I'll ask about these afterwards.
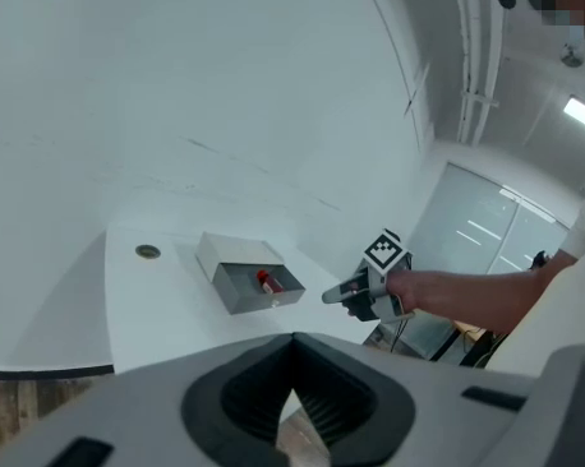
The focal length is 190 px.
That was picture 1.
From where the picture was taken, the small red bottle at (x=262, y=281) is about 544 millimetres away.
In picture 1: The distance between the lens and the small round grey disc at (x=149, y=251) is 438 millimetres.
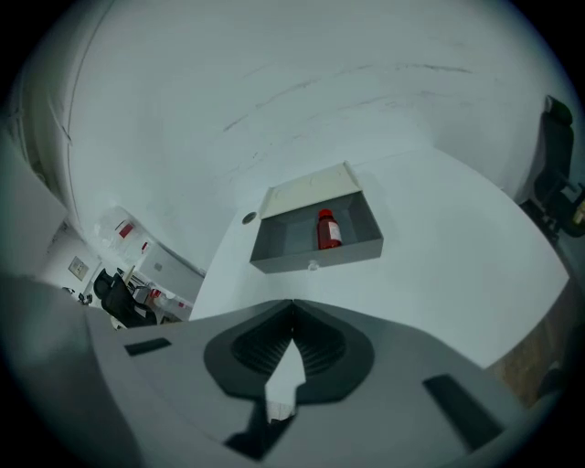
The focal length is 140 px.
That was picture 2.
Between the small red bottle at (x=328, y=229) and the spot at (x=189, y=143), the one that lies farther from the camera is the spot at (x=189, y=143).
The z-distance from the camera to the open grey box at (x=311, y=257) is 222 millimetres.
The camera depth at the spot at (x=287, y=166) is 472 millimetres.
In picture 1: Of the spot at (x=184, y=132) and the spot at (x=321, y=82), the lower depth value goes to the spot at (x=184, y=132).
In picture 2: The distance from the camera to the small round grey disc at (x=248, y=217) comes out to 516 millimetres.
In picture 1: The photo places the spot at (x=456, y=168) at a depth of 1919 millimetres.
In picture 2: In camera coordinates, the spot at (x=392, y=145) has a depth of 371 millimetres.
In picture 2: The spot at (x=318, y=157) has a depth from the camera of 440 millimetres.
